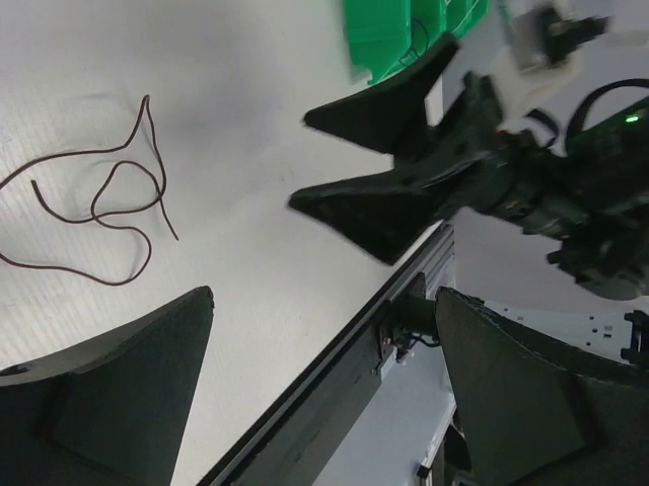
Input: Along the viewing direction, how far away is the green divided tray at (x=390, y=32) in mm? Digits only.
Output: 438
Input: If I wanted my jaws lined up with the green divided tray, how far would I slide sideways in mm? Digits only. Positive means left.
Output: -72
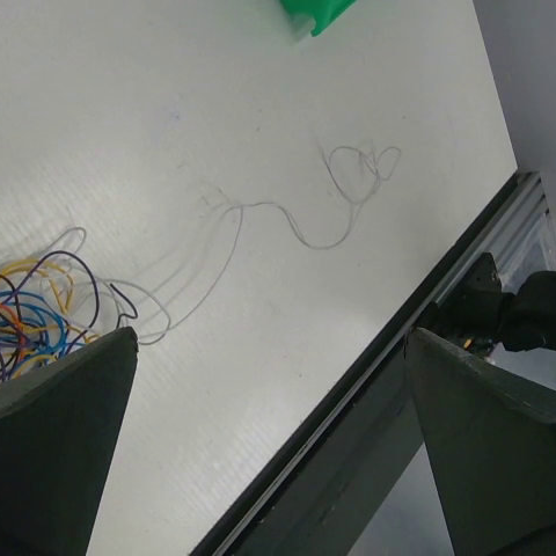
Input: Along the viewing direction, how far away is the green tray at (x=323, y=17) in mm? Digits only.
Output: 392
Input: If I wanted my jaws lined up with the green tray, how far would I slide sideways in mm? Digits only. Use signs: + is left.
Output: -45
